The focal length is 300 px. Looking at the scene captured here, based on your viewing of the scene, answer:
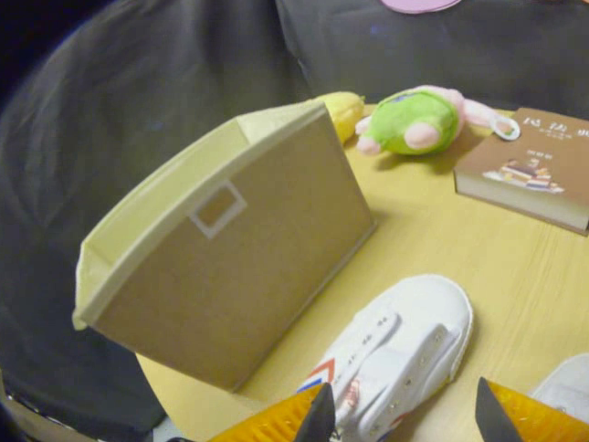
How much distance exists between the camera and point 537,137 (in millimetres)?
298

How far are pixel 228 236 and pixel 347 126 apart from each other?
0.392 meters

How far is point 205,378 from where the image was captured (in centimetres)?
24.2

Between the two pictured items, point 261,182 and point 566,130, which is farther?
point 566,130

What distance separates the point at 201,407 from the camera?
270mm

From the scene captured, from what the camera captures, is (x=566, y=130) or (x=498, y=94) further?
(x=498, y=94)

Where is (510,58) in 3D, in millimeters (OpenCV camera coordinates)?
(414, -465, 461)

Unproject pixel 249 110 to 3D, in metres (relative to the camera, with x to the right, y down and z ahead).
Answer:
(-0.180, -0.421, 0.943)

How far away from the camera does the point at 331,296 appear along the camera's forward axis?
29.9 centimetres

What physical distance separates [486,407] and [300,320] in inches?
8.64

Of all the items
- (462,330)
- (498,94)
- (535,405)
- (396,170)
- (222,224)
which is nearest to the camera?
(535,405)

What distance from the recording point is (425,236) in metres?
0.299

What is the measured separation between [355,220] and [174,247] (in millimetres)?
195

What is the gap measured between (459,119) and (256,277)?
1.137 feet

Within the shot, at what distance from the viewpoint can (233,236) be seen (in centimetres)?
23.1

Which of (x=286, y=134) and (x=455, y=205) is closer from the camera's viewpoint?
(x=286, y=134)

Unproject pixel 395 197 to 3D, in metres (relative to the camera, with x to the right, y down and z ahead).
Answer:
(0.128, -0.037, 0.373)

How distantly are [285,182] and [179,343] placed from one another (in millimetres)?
173

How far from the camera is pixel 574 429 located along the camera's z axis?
41 millimetres

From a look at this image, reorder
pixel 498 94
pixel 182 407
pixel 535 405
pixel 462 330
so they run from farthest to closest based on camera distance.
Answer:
pixel 498 94 → pixel 182 407 → pixel 462 330 → pixel 535 405

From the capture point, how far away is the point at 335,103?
21.51 inches

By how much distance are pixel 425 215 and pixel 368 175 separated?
0.145 metres

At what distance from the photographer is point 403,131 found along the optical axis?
0.364 meters
